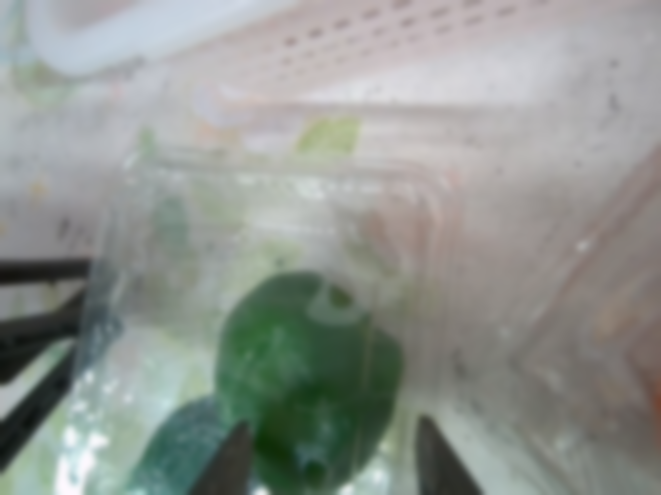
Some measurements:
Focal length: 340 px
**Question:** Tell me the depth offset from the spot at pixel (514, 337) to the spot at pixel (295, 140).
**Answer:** 2.0 inches

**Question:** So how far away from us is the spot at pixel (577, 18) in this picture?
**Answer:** 5.5 inches

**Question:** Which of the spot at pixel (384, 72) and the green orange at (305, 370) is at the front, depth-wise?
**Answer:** the green orange at (305, 370)

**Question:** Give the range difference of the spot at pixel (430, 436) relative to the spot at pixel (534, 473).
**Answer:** -2.0 inches

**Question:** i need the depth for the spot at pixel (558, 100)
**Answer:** 5.6 inches

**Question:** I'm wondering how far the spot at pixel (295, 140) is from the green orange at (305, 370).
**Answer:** 4.9 inches

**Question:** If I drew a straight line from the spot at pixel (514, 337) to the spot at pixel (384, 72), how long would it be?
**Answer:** 5.2 inches

